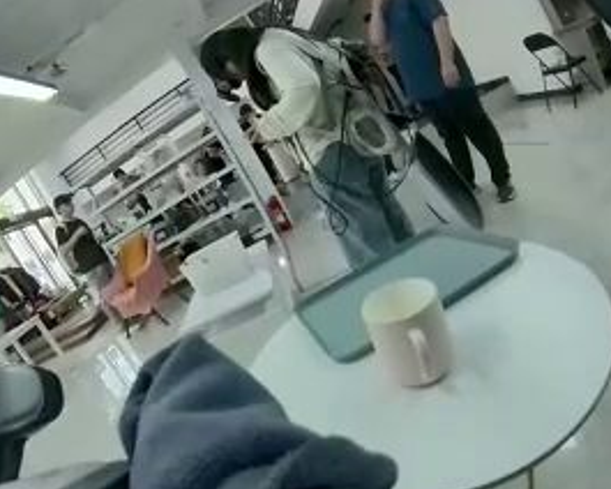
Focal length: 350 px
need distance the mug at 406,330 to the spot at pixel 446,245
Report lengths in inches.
around 14.0 inches
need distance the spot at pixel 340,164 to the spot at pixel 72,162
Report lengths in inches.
around 155.6 inches
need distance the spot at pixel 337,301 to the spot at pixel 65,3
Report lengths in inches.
around 115.7 inches
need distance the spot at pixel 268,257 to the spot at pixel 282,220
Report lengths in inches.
around 82.1 inches
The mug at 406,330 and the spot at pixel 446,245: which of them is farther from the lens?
the spot at pixel 446,245
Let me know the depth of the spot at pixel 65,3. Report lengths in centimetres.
around 198.2 centimetres
